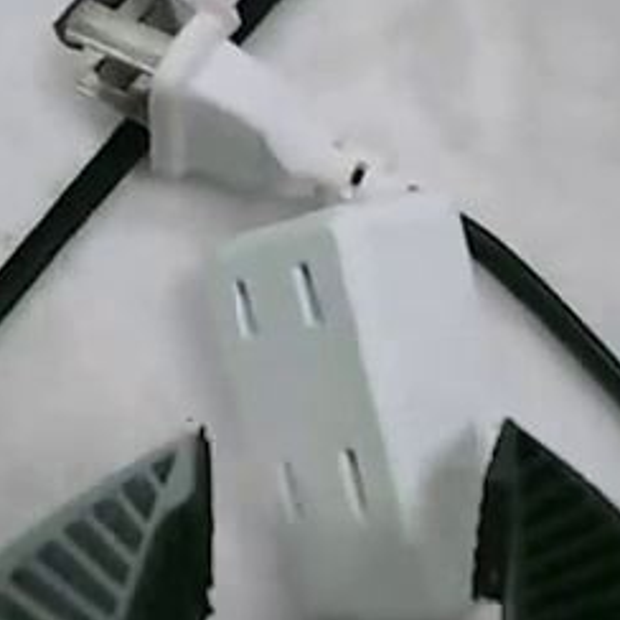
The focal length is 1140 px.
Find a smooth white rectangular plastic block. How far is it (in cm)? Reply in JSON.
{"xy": [346, 311], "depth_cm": 13.8}
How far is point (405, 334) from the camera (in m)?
0.141
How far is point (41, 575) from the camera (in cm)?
10.3
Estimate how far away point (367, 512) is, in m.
0.141
